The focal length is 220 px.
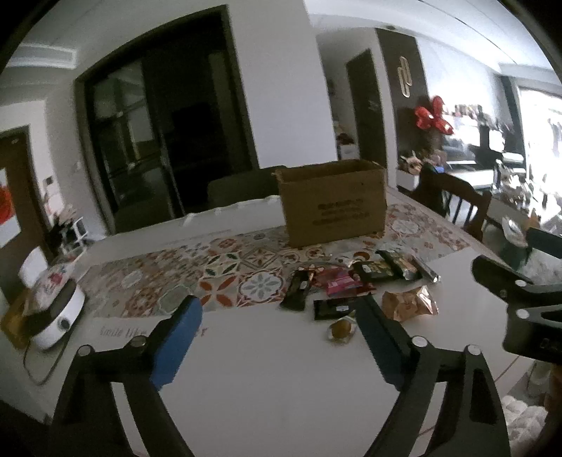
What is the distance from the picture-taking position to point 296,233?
1.503 ft

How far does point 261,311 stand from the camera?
1.077ft

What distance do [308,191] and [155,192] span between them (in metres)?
1.690

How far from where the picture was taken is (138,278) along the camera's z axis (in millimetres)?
477

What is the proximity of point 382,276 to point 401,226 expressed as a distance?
0.227m

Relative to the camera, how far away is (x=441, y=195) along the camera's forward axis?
66.1cm

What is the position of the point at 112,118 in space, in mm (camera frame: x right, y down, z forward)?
(-1449, -1047, 1243)

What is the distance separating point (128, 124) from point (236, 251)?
1728 millimetres

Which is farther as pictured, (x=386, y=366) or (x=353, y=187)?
(x=353, y=187)

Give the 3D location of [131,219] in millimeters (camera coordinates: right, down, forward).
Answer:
(-717, -97, 875)

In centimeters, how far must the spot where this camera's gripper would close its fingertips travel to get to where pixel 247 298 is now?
24.7

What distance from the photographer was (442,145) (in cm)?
204.1

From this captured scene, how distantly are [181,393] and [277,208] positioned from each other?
61.5 centimetres

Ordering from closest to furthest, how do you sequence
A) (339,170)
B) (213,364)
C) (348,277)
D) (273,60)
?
(213,364), (348,277), (339,170), (273,60)

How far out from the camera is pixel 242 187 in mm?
874

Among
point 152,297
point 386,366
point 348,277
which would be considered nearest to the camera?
point 386,366

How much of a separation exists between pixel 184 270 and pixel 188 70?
1.682 m

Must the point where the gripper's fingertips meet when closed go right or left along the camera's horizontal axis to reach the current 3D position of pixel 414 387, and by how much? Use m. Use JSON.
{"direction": "right", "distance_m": 0.043}

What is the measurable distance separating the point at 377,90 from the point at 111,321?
3.295 m

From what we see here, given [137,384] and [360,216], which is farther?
[360,216]

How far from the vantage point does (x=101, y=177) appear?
1.429 meters

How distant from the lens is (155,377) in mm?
57

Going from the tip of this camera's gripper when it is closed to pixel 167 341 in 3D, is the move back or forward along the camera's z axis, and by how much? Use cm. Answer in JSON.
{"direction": "back", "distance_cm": 5.8}

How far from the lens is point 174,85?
4.113 feet

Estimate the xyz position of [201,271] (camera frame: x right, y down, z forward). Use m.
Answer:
(-0.175, 0.073, 0.464)

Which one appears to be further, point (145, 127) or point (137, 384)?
point (145, 127)

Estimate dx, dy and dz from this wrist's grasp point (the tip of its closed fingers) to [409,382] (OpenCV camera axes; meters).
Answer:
(0.043, 0.012, -0.082)
